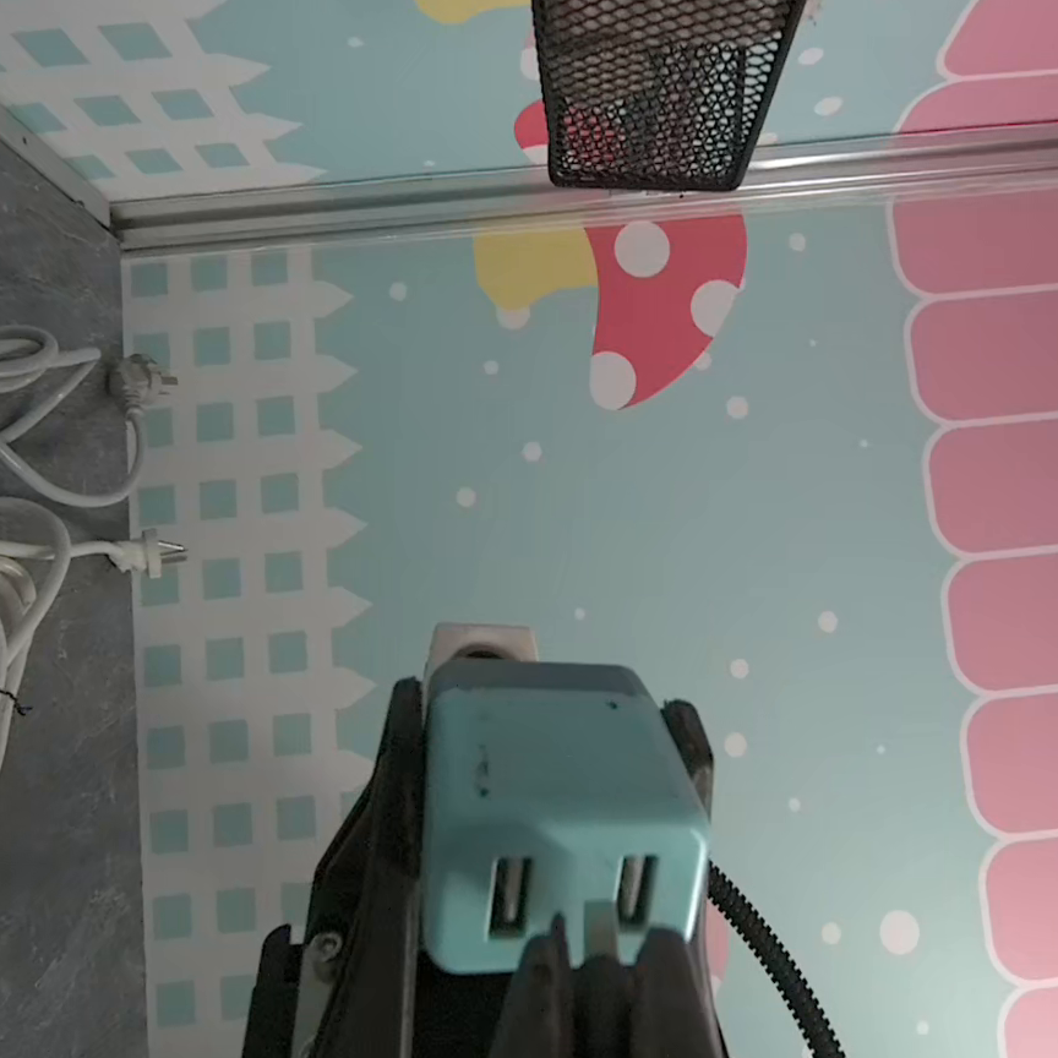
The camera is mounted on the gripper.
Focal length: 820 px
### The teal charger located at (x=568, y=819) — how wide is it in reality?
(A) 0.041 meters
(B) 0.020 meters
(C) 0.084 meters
(A) 0.041 meters

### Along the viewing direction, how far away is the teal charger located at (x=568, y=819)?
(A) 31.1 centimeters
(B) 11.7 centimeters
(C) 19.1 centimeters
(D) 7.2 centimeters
(B) 11.7 centimeters

